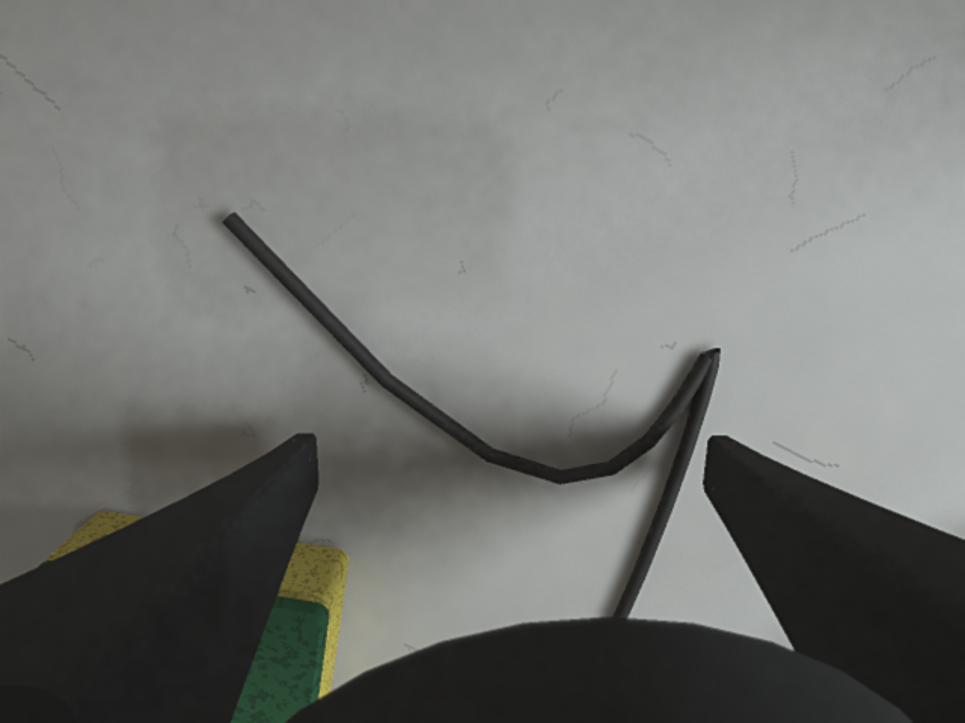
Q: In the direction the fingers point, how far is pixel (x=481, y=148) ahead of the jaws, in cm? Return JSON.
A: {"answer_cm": 1.1}
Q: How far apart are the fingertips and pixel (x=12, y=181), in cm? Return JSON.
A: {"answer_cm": 12.7}
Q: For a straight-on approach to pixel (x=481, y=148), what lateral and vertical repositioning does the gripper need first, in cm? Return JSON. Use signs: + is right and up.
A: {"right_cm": -0.7, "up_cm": 6.8}
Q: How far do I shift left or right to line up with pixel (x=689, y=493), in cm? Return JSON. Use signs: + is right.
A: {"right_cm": 4.5}
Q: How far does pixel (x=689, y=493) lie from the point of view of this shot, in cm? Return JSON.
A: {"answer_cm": 16.9}
